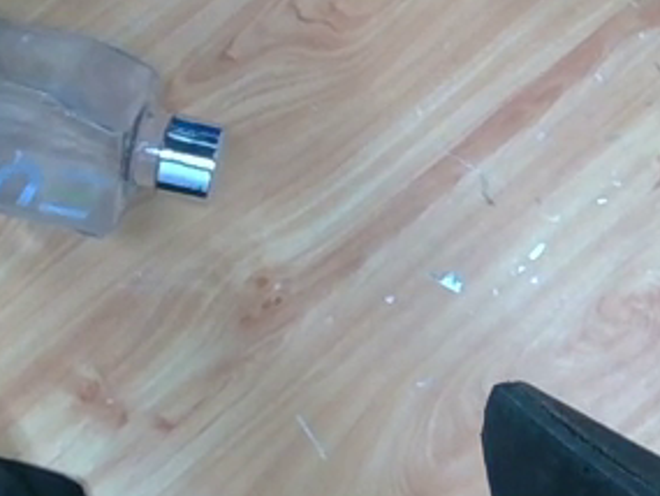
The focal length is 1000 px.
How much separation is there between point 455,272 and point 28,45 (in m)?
0.213

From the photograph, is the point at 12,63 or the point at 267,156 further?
the point at 267,156

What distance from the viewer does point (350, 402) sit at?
452mm

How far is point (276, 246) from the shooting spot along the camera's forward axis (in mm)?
462

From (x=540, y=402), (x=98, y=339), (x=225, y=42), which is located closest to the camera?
(x=540, y=402)

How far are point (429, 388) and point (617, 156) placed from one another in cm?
13.8

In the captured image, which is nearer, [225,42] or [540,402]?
[540,402]

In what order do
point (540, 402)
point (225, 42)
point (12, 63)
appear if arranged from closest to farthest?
point (540, 402) < point (12, 63) < point (225, 42)

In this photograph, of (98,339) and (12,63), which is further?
(98,339)

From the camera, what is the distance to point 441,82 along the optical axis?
1.582ft

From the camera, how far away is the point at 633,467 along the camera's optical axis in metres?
0.109

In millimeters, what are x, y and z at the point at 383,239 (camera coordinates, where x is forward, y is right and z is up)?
(466, 22, 4)

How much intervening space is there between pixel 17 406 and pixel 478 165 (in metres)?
0.239

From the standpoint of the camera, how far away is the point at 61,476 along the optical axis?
0.434 m

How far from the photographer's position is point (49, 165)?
0.367 m

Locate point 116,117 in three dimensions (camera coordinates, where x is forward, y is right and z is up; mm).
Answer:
(372, -81, 49)

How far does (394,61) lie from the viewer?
0.482m

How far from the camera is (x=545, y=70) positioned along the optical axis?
48.6 cm

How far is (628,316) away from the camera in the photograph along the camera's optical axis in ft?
1.534

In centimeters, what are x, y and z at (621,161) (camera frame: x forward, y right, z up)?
(48.1, 13.1, 4.0)

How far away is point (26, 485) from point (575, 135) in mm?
296

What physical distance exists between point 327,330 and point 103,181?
0.133 m

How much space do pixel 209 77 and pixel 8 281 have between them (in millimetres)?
135
